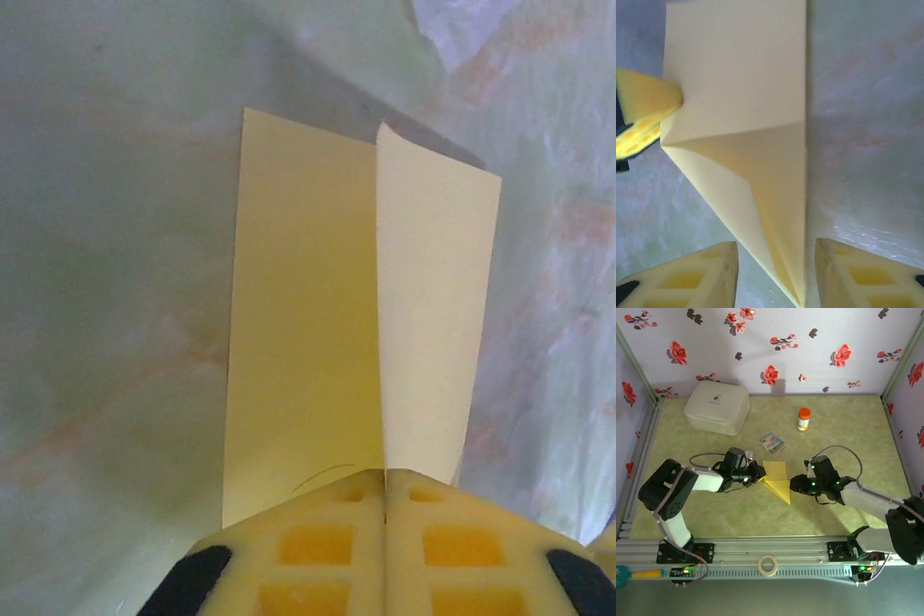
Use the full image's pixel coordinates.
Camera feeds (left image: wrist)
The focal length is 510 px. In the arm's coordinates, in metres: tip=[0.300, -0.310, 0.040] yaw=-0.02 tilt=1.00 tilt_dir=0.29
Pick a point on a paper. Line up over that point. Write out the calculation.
Paper: pixel (354, 321)
Going straight down, the gripper lands at: (288, 427)
Error right in the image ≈ 0.023 m
Error up in the image ≈ 0.018 m
Image right, in the arm's axes = (cos(yaw), sin(yaw)) = (cos(-0.02), sin(-0.02)) = (1.000, -0.020)
Image up, in the arm's axes = (-sin(yaw), cos(yaw)) = (0.020, 1.000)
Move = error right · image right + error up · image up = 0.023 · (1.000, -0.020) + 0.018 · (0.020, 1.000) = (0.023, 0.018) m
New position = tip + move = (0.300, -0.310) + (0.023, 0.018) = (0.323, -0.292) m
Distance to move = √(0.023² + 0.018²) = 0.029 m
Lined up before the move (within 0.02 m)? 0.029 ≥ 0.02, so no
